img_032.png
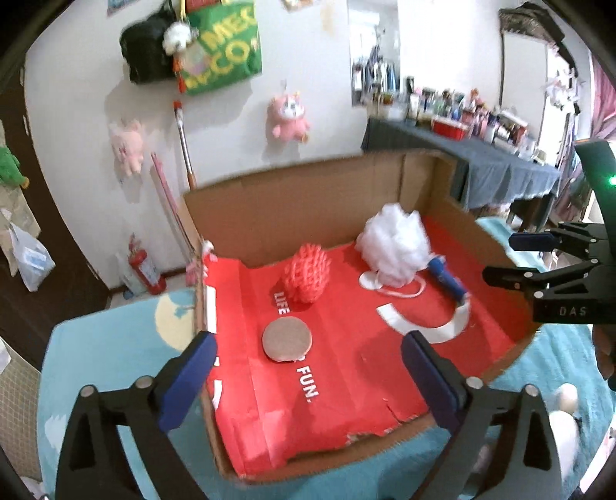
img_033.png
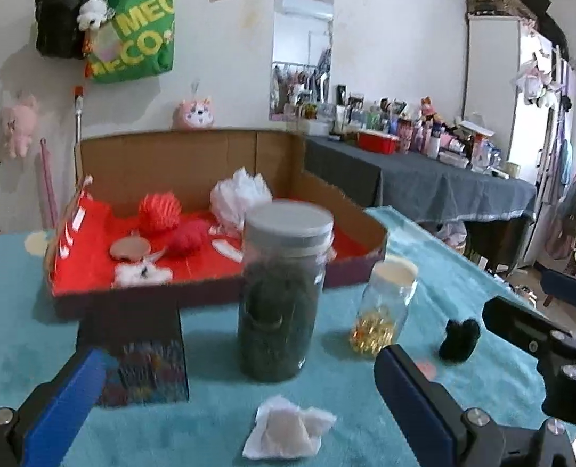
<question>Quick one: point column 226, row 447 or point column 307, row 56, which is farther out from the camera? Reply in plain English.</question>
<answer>Of point column 307, row 56 and point column 226, row 447, the camera is farther from point column 307, row 56.</answer>
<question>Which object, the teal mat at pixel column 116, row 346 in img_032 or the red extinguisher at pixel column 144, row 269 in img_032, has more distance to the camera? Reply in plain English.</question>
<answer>Depth comparison of the teal mat at pixel column 116, row 346 in img_032 and the red extinguisher at pixel column 144, row 269 in img_032: the farther is the red extinguisher.</answer>
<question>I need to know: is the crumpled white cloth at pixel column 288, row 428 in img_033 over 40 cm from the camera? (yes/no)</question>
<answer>No.</answer>
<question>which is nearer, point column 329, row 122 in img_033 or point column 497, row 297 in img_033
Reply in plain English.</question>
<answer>Of point column 329, row 122 in img_033 and point column 497, row 297 in img_033, the camera is closer to point column 497, row 297 in img_033.</answer>
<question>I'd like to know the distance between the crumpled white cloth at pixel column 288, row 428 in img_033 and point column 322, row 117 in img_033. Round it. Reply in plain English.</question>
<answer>The distance separating the crumpled white cloth at pixel column 288, row 428 in img_033 and point column 322, row 117 in img_033 is roughly 143 cm.</answer>
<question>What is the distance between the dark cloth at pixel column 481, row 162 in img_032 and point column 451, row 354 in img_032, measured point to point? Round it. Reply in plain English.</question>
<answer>The estimated distance from point column 451, row 354 in img_032 to the dark cloth at pixel column 481, row 162 in img_032 is 72 cm.</answer>
